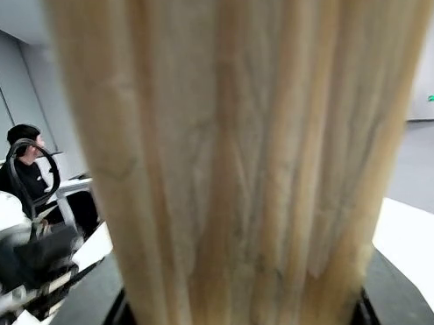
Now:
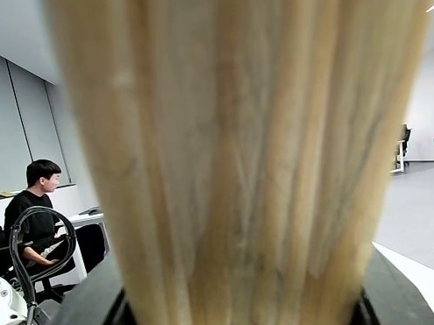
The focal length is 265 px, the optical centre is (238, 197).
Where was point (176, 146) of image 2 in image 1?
moved
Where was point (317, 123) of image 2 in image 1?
moved
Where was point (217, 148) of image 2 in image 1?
moved
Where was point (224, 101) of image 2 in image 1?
moved
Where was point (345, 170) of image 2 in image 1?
moved
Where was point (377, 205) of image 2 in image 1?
on the gripper
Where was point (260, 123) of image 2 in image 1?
moved
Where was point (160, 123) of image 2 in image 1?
moved
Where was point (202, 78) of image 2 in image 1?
moved
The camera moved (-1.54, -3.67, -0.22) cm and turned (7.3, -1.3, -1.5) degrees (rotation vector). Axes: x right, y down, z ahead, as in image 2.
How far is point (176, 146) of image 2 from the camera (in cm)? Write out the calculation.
Match in image 1: it moved, so can't triangulate
Estimated depth ≈ 4.5 cm
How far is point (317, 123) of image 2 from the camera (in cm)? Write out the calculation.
Match in image 1: it moved, so can't triangulate
Estimated depth ≈ 4.5 cm
